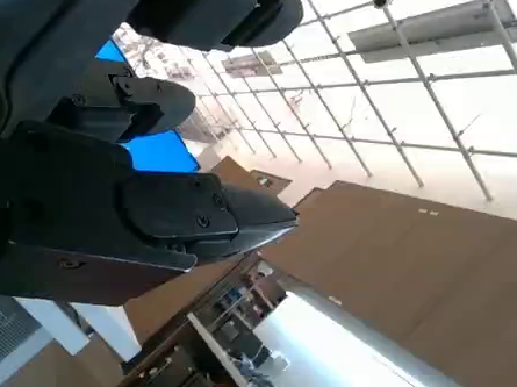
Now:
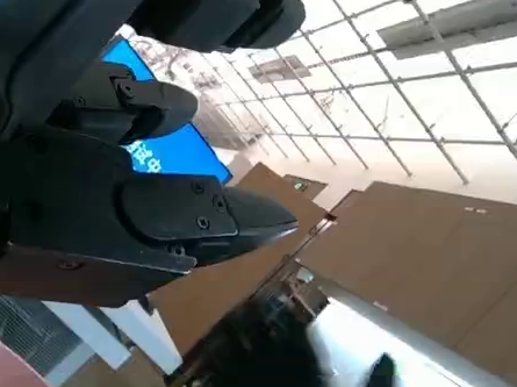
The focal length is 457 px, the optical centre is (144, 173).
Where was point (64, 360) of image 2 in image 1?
[22, 345]
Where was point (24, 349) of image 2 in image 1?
out of view
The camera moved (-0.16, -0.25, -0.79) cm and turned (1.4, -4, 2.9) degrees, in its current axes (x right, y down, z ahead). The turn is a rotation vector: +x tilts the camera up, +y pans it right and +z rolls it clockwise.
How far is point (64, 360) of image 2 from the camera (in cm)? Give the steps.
Same point in image 1: (22, 345)
Lens distortion: small
Without the rotation = (22, 345) rotated by (-1.4, 4, -2.9) degrees = (64, 360)
Shift in x = 64 - 64 = 0 px, too small to triangulate
Depth: about 124.7 cm
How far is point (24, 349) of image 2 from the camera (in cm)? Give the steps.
Same point in image 1: out of view, so can't triangulate
Depth: about 124.5 cm
